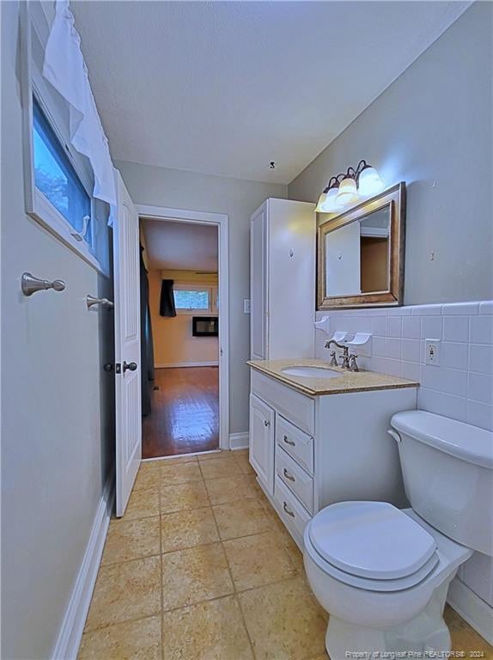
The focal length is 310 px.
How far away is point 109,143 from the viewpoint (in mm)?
2137

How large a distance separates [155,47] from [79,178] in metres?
0.68

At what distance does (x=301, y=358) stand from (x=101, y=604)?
1.74 m

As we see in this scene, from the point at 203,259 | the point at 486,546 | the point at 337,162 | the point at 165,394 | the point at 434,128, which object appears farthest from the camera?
the point at 203,259

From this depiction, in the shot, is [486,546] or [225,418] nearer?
[486,546]

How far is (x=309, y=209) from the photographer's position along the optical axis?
236cm

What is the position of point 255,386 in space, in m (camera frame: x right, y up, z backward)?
(0.06, -0.38, -2.06)

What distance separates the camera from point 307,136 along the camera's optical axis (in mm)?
2080

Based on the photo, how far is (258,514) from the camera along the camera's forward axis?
1.80 m

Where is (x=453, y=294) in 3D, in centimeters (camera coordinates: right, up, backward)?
(87, 15, -129)

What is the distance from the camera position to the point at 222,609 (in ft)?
4.01

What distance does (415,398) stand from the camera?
143cm

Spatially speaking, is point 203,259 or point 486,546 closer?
point 486,546

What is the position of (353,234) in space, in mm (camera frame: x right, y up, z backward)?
(679, 608, -1957)

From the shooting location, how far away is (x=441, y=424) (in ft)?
3.97

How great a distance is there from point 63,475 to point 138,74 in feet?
6.07

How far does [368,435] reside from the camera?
137 centimetres

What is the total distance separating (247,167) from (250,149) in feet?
0.85

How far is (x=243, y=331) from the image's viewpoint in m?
2.78

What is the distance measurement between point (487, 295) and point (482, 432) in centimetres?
51

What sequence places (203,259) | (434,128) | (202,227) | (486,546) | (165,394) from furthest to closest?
(203,259) → (165,394) → (202,227) → (434,128) → (486,546)

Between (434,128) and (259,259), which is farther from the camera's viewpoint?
(259,259)

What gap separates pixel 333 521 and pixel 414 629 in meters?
0.39
